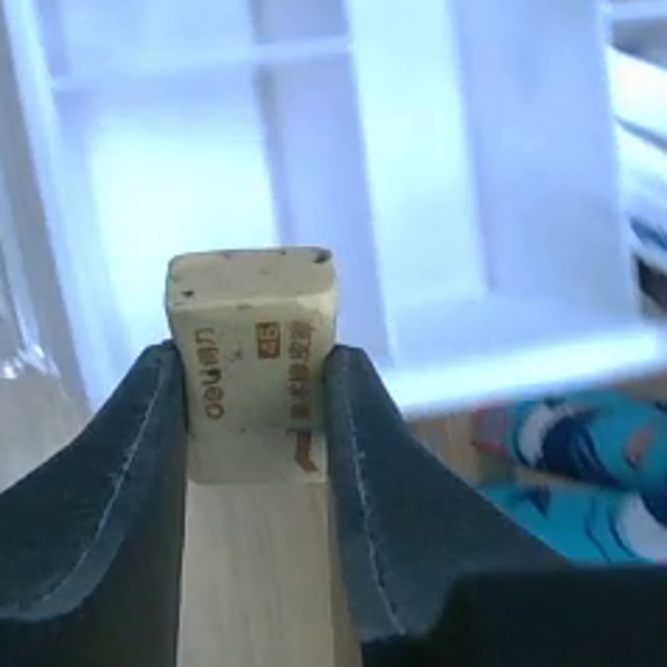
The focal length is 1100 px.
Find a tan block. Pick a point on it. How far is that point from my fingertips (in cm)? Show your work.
Where the fingertips would meet: pixel (259, 373), depth ~ 14.9 cm
Tan block: pixel (248, 343), depth ~ 14.0 cm
Forward = object depth - fingertip depth = 14.0 - 14.9 = -0.9 cm
Right of the fingertips ~ -0.1 cm
Down from the fingertips ~ -0.5 cm
Straight-line distance = sqrt(forward**2 + right**2 + down**2) = sqrt((-0.9)**2 + (-0.1)**2 + (-0.5)**2) = 1.0 cm
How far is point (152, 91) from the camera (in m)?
0.230
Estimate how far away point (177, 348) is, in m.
0.141
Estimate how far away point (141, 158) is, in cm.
23.5
